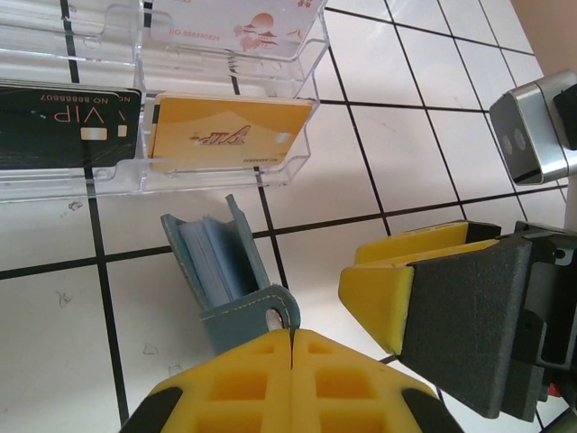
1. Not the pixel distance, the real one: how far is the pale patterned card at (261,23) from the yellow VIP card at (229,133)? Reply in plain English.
6 cm or so.
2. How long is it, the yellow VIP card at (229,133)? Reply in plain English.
Looks like 9 cm.
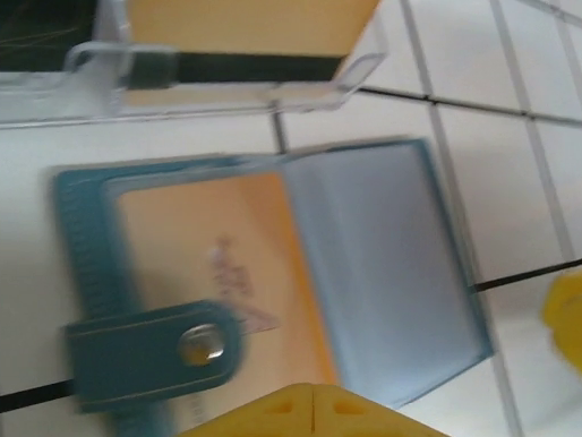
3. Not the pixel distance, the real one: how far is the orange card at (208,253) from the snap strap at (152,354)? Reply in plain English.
4 cm or so.
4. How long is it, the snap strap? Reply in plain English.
Looks like 4 cm.
